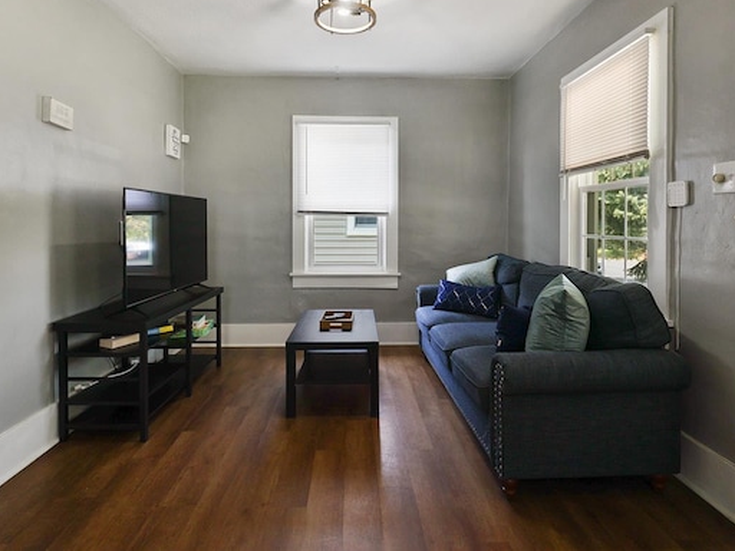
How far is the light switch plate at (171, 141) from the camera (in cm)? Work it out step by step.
Endpoints: (173, 125), (173, 158)
Real span ≈ 30.8 cm
Span in pixels = 158 − 125 = 33 px
Focal length ≈ 400 px
Distance = focal length × real span ÷ span in pixels = 400 × 30.8 ÷ 33 = 373.3 cm
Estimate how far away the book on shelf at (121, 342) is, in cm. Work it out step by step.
Endpoints: (99, 345), (139, 339)
Real span ≈ 24.3 cm
Span in pixels = √((139 − 99)² + (345 − 339)²) = 40 px
Distance = focal length × real span ÷ span in pixels = 400 × 24.3 ÷ 40 = 243.0 cm
